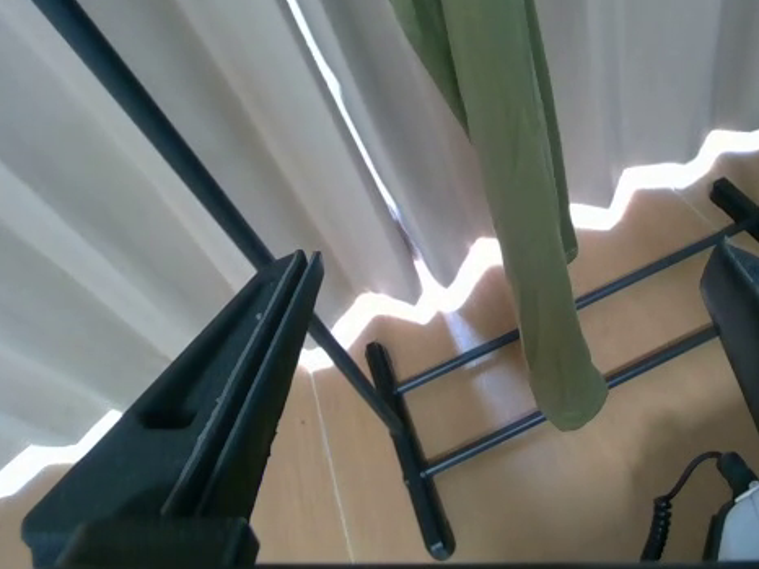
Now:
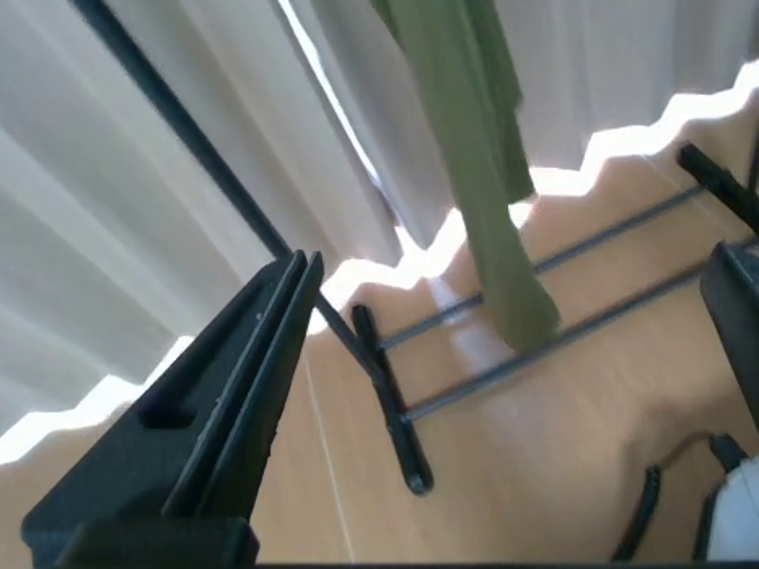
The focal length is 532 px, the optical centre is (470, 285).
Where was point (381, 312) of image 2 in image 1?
[398, 350]
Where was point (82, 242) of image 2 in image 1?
[86, 280]
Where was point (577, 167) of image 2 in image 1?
[606, 204]
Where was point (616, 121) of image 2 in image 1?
[649, 156]
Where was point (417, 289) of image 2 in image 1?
[436, 326]
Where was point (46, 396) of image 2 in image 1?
[45, 431]
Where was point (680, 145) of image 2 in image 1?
[712, 180]
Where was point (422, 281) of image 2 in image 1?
[440, 317]
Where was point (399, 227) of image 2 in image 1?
[418, 261]
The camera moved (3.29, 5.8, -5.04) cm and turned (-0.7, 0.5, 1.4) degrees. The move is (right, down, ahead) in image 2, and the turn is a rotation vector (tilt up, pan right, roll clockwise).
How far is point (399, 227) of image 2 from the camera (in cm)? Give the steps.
Match in image 1: (418, 261)
Lens distortion: small
Without the rotation = (418, 261) rotated by (0.7, -0.5, -1.4) degrees = (413, 256)
Parallax in y = 256 - 227 = 29 px
Pixels from centre = 256 - 285 = -29 px
Depth = (focal length · move down - pixels from centre · move ahead) / parallax = (532 · 5.8 - (-29) · (-5.04)) / 29 = (3085.6 - 146.16) / 29 = 2939.44 / 29 = 101.4 cm
